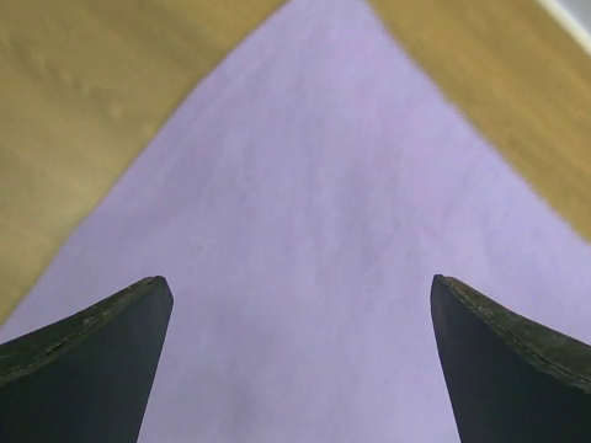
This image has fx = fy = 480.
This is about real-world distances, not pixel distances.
- Quick check: how far is the spot at (17,249) from the spot at (373,319)? A rough figure will do.
- 23 cm
- please estimate depth for the spot at (59,147)
A rough figure will do.
- 29 cm
- Depth estimate for the spot at (373,319), please. A rough figure will do.
- 35 cm
- Of the two, the spot at (16,95) and the spot at (462,351), which one is farther back?
- The spot at (16,95)
- Can you measure the spot at (462,351) to the spot at (59,147)? A rough figure will do.
- 26 cm
